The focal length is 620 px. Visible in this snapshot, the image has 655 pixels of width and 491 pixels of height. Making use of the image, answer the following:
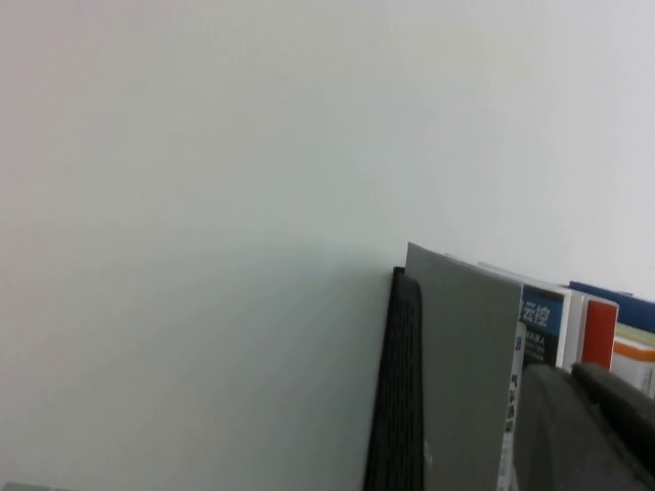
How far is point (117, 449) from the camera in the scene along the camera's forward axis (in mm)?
593

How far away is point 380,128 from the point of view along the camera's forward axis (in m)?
0.596

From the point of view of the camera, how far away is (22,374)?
1.870ft

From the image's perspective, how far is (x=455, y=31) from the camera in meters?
0.599

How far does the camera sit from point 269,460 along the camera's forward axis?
2.036 feet

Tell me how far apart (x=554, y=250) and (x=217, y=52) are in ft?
1.256

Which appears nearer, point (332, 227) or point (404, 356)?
point (404, 356)

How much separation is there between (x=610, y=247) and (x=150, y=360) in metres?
0.475

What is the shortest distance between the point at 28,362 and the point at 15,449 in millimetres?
83

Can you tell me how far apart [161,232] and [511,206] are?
0.343 meters

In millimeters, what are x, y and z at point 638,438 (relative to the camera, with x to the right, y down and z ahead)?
(44, 27, 89)

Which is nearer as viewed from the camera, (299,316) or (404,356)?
(404,356)

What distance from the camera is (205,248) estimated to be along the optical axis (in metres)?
0.584

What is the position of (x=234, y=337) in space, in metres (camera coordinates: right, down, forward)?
(-0.090, 0.083, 0.599)

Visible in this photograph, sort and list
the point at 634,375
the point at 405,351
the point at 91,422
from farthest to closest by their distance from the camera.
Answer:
1. the point at 91,422
2. the point at 405,351
3. the point at 634,375

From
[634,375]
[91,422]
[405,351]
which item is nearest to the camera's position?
[634,375]

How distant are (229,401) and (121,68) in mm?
323

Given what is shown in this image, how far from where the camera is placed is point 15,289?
1.832 ft

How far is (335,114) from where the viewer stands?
587 millimetres

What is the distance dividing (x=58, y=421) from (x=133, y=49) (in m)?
0.345

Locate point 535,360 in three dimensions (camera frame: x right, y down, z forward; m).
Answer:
(0.117, 0.062, 0.355)

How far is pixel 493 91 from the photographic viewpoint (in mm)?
614
